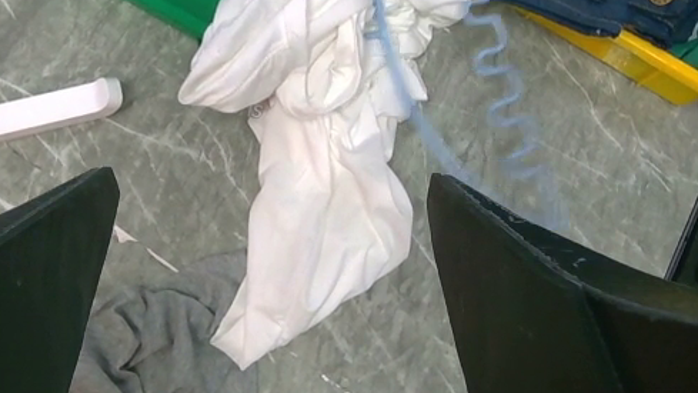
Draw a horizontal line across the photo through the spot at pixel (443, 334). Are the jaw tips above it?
Yes.
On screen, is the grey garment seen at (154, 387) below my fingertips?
Yes.
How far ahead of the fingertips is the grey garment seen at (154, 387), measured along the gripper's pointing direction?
Depth-wise, along the approach, the grey garment seen at (154, 387) lies in front of the fingers by 2.7 cm.
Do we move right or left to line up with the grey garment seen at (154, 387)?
Relative to my fingers, the grey garment seen at (154, 387) is on my left.
